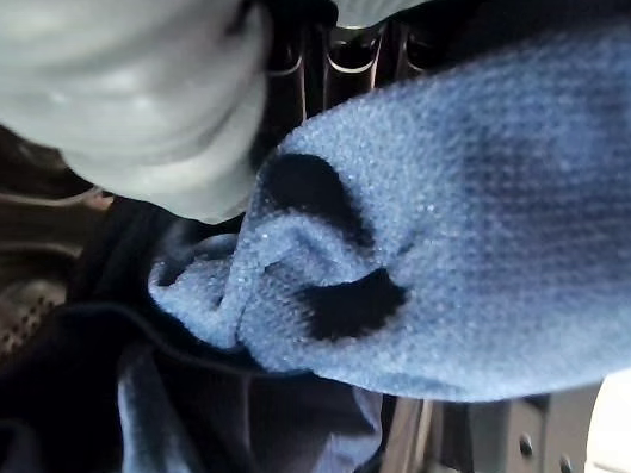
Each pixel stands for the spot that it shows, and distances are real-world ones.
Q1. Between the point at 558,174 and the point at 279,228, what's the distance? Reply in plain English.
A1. Somewhere around 3.9 cm.

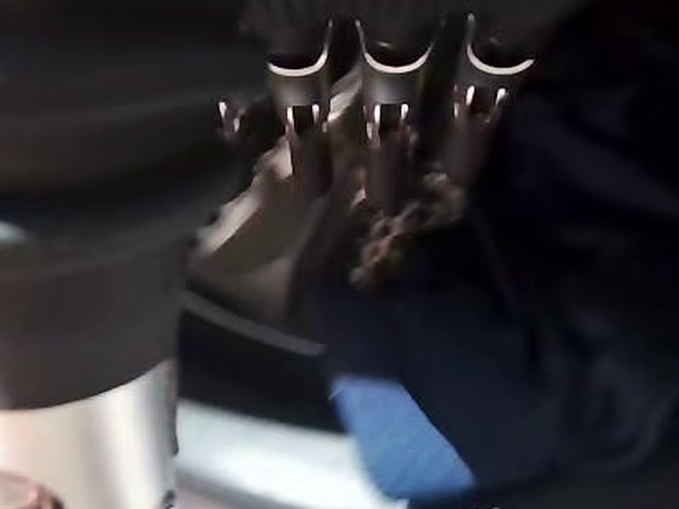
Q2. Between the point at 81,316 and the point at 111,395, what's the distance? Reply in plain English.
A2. Somewhere around 1.5 cm.

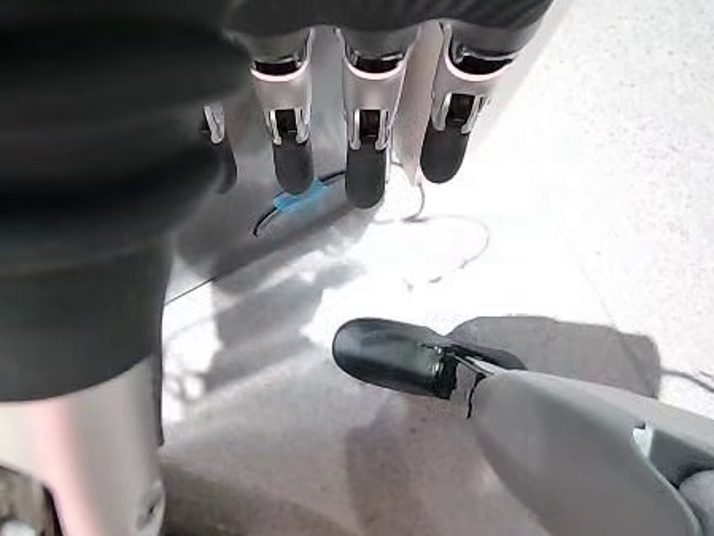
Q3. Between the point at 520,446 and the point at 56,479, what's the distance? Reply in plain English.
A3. Somewhere around 25.4 cm.

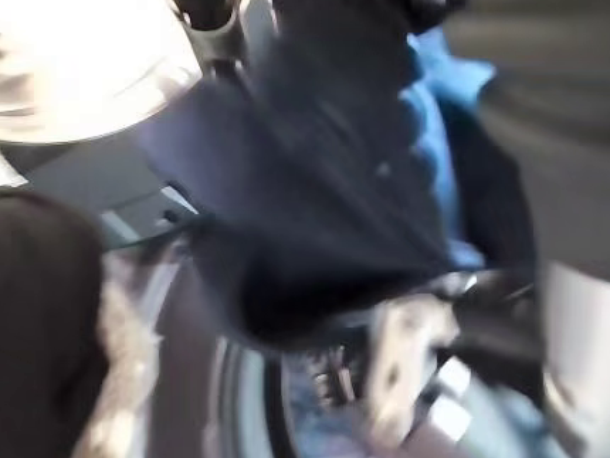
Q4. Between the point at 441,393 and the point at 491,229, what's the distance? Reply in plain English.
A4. Somewhere around 4.1 cm.

